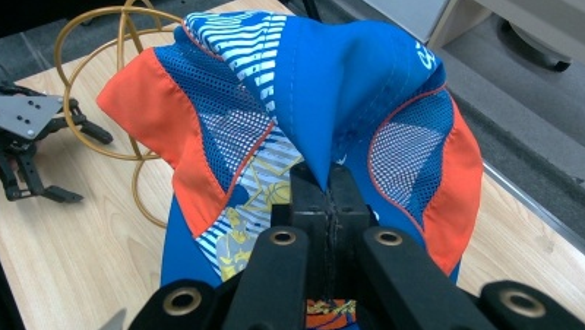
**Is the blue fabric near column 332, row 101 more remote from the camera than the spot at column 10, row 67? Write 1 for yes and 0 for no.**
0

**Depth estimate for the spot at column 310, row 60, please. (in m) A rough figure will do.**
0.10

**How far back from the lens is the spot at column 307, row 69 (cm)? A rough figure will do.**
10

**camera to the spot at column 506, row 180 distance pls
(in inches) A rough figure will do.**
48

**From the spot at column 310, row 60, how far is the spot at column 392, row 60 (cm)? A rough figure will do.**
3

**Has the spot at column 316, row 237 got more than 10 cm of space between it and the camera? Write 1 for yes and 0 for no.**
0

